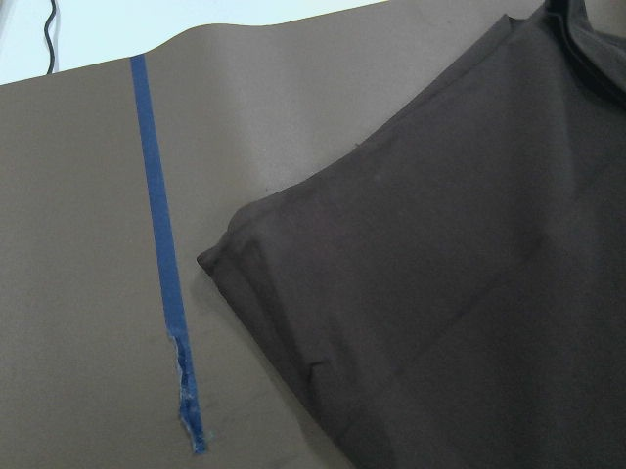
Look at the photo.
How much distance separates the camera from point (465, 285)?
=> Close to 23.5 cm.
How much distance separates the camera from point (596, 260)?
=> Close to 23.9 cm.
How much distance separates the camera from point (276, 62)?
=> Close to 30.7 cm.
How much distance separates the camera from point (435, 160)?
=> Close to 26.9 cm.
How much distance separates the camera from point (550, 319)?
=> Close to 22.6 cm.
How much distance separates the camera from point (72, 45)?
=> Close to 46.3 cm.
